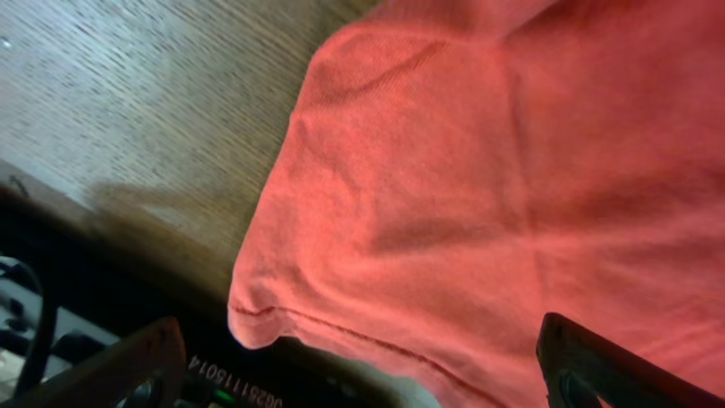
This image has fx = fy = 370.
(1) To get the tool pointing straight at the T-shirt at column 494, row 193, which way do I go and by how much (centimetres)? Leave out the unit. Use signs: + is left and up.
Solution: (-3.9, +2.8)
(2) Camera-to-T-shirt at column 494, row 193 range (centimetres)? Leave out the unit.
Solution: 10.7
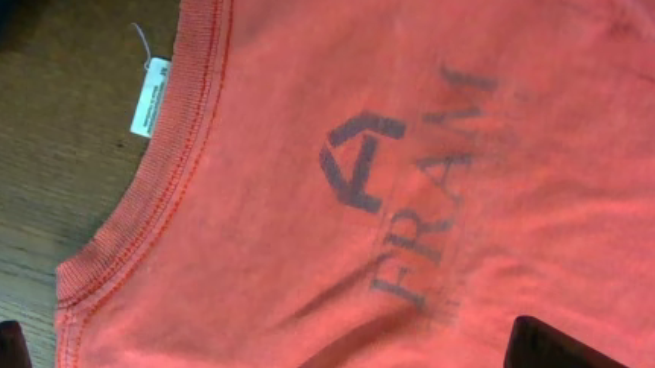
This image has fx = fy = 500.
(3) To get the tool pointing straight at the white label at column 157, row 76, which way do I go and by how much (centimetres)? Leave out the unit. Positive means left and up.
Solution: (+4.7, +1.8)
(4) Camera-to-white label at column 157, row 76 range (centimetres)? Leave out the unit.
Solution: 20.3
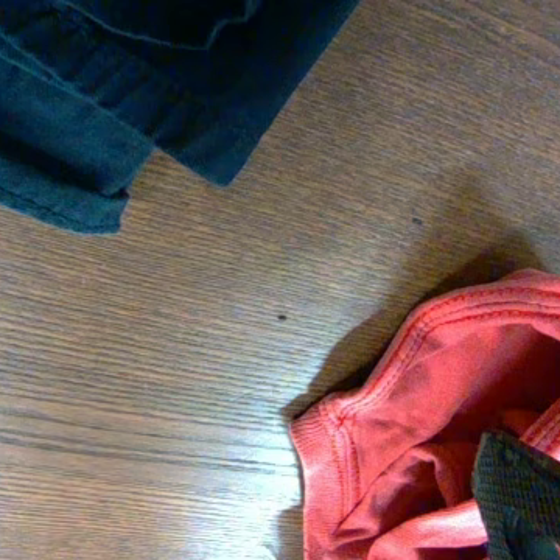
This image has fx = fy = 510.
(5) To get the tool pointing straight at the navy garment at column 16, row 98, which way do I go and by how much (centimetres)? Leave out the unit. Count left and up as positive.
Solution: (+4.3, +6.1)
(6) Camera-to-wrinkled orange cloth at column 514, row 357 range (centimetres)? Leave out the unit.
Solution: 17.3
